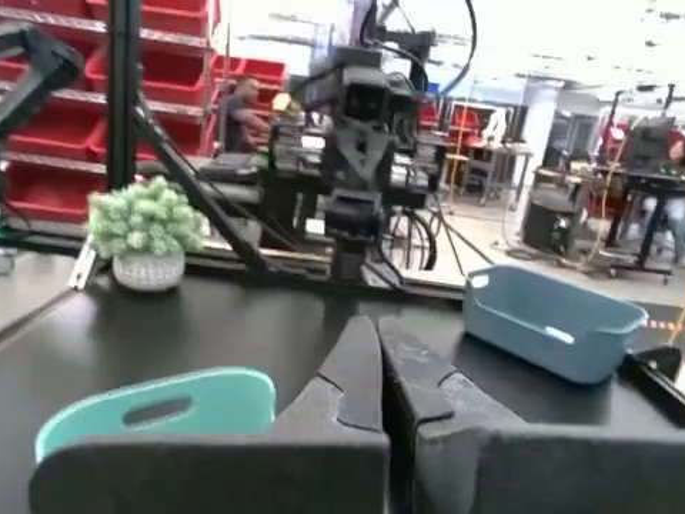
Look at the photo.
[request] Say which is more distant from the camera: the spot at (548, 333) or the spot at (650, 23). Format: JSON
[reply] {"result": "spot at (650, 23)"}
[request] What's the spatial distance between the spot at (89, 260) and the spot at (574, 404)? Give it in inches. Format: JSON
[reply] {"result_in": 25.2}
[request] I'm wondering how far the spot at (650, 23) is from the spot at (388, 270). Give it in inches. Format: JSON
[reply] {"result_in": 199.6}
